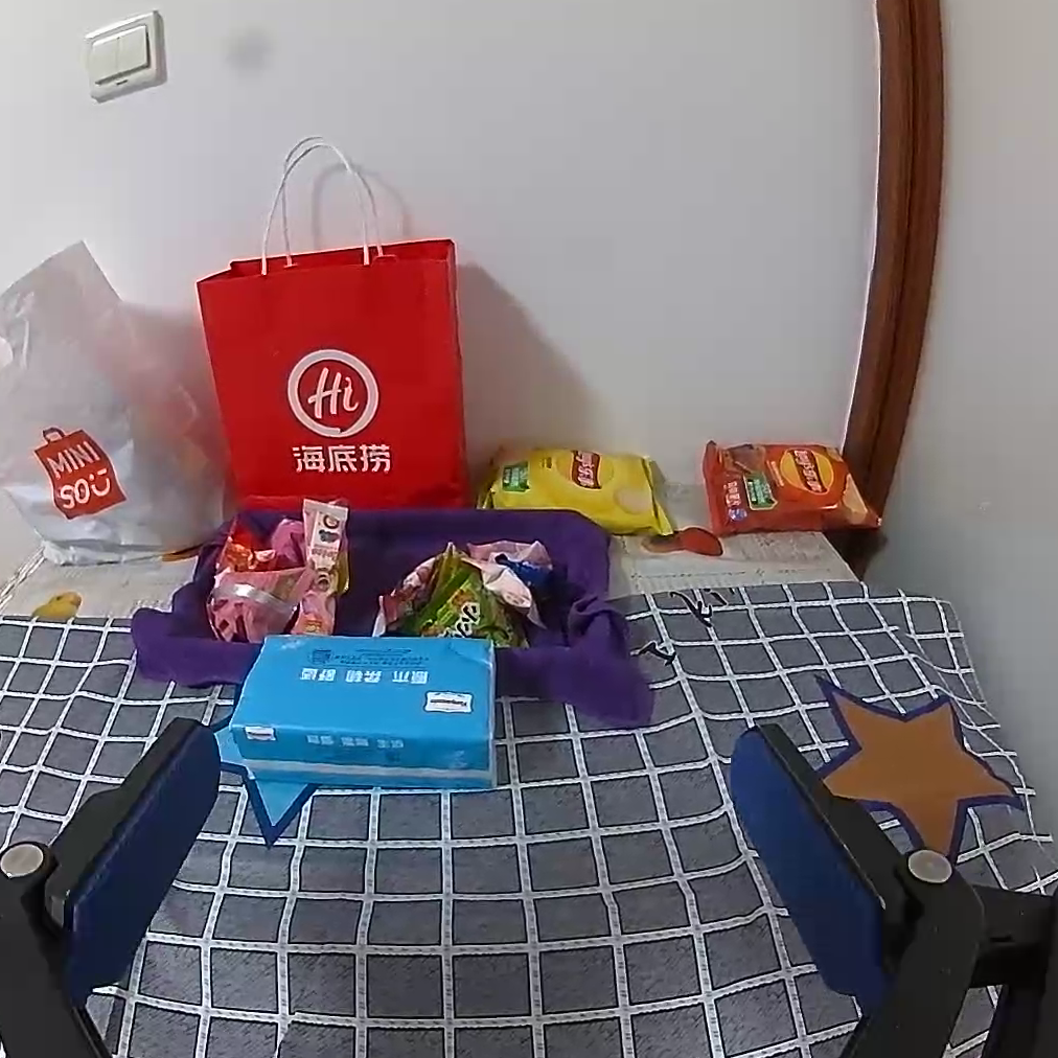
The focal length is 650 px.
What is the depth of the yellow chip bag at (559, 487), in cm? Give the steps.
Physical size ≈ 16.9 cm
Opposite edges: (490, 481), (657, 497)
Size in the image = √((657 - 490)² + (497 - 481)²) = 168 px
Distance = focal length × physical size / size in the image = 650 × 16.9 / 168 = 65.4 cm
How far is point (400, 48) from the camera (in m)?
0.471
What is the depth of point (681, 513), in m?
0.666
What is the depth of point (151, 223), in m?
0.555
